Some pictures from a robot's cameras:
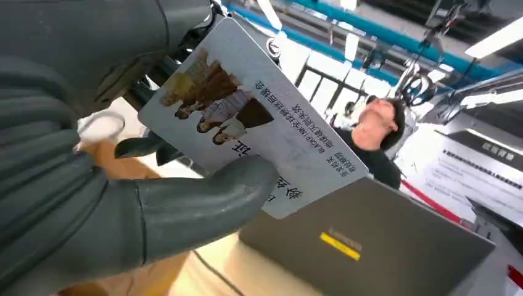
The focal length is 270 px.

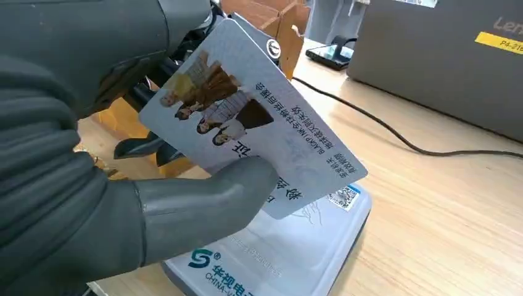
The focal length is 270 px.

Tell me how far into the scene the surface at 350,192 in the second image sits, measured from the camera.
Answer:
The camera sees the surface at 350,192 in the second image at a depth of 21.3 centimeters.
